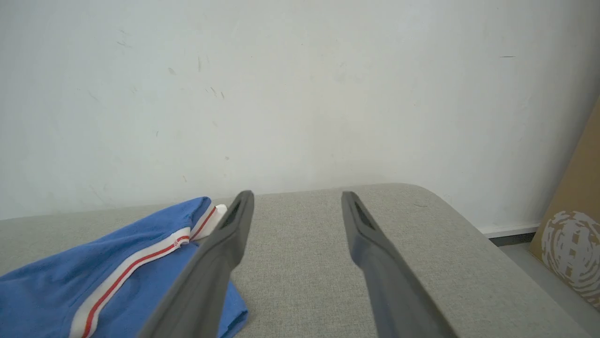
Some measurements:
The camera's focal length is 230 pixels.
What is the depth value of the surface at (538,143)?
59.3 centimeters
Tell me whether the surface at (404,47) is closer to the camera than the surface at (71,261).
no
Report the depth value at the surface at (551,256).
60.8 centimeters
